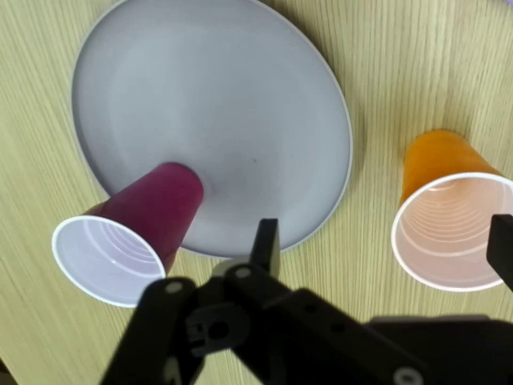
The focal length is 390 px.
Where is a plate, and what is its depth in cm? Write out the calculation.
Location: (221, 95)
Endpoints: (75, 128), (350, 128)
Size in the image = 350 − 75 = 275 px
Actual size ≈ 26.5 cm
Depth = focal length × actual size ÷ size in the image = 390 × 26.5 ÷ 275 = 37.6 cm
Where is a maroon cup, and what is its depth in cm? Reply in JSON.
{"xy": [153, 214], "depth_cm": 31.2}
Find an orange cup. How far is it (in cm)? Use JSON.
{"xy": [457, 224], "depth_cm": 31.2}
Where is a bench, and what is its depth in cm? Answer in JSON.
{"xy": [387, 59], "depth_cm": 31.9}
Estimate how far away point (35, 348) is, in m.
0.589
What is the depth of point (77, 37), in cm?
35.0
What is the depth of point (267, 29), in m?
0.316
